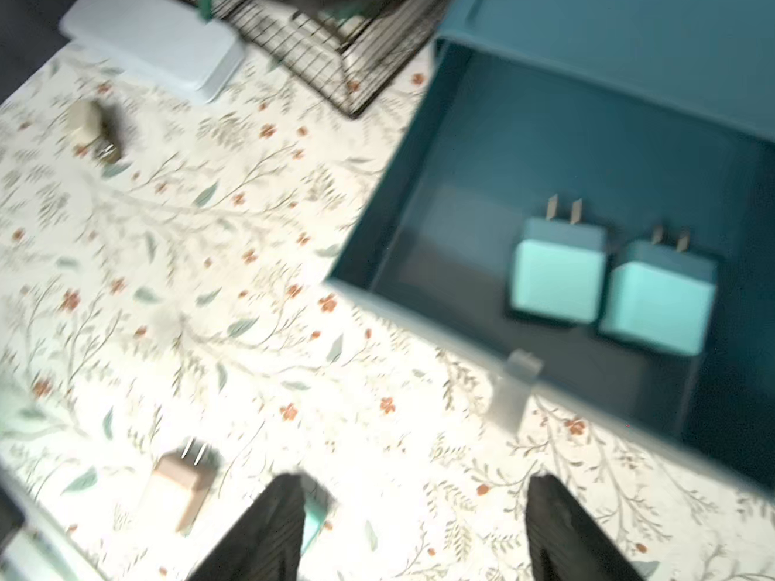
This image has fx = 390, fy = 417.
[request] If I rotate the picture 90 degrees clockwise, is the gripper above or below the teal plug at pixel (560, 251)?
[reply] Above.
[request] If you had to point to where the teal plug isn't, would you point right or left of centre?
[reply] Left.
